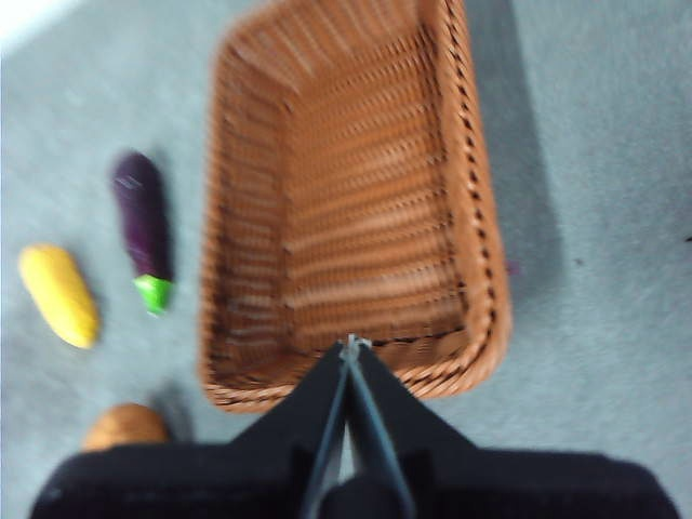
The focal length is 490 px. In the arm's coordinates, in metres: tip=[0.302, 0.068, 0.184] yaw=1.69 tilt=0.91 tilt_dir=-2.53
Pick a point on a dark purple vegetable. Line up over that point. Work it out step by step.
Dark purple vegetable: pixel (137, 186)
Where the gripper would land: (511, 409)
Error right in the image: about -0.299 m
Error up in the image: about 0.200 m
Image right, in the arm's axes = (cos(yaw), sin(yaw)) = (cos(1.69), sin(1.69)) = (-0.119, 0.993)
Image up, in the arm's axes = (-sin(yaw), cos(yaw)) = (-0.993, -0.119)
Move = error right * image right + error up * image up = -0.299 * (-0.119, 0.993) + 0.200 * (-0.993, -0.119) = (-0.163, -0.321) m
Goal = tip + move = (0.302, 0.068) + (-0.163, -0.321) = (0.139, -0.253) m
Distance to move = sqrt((-0.163)^2 + (-0.321)^2) = 0.360 m
Lined up before moving (within 0.02 m)? 0.360 >= 0.02, so no
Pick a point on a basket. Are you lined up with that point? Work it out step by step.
Basket: pixel (351, 222)
Where the gripper would land: (511, 409)
Error right in the image: about -0.090 m
Error up in the image: about 0.128 m
Image right, in the arm's axes = (cos(yaw), sin(yaw)) = (cos(1.69), sin(1.69)) = (-0.119, 0.993)
Image up, in the arm's axes = (-sin(yaw), cos(yaw)) = (-0.993, -0.119)
Move = error right * image right + error up * image up = -0.090 * (-0.119, 0.993) + 0.128 * (-0.993, -0.119) = (-0.116, -0.105) m
Goal = tip + move = (0.302, 0.068) + (-0.116, -0.105) = (0.186, -0.037) m
Distance to move = sqrt((-0.116)^2 + (-0.105)^2) = 0.156 m
Lined up (within 0.02 m)? 0.156 >= 0.02, so no
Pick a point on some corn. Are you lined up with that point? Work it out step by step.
Corn: pixel (54, 281)
Where the gripper would land: (511, 409)
Error right in the image: about -0.402 m
Error up in the image: about 0.127 m
Image right, in the arm's axes = (cos(yaw), sin(yaw)) = (cos(1.69), sin(1.69)) = (-0.119, 0.993)
Image up, in the arm's axes = (-sin(yaw), cos(yaw)) = (-0.993, -0.119)
Move = error right * image right + error up * image up = -0.402 * (-0.119, 0.993) + 0.127 * (-0.993, -0.119) = (-0.078, -0.414) m
Goal = tip + move = (0.302, 0.068) + (-0.078, -0.414) = (0.224, -0.346) m
Distance to move = sqrt((-0.078)^2 + (-0.414)^2) = 0.421 m
Lined up (within 0.02 m)? 0.421 >= 0.02, so no
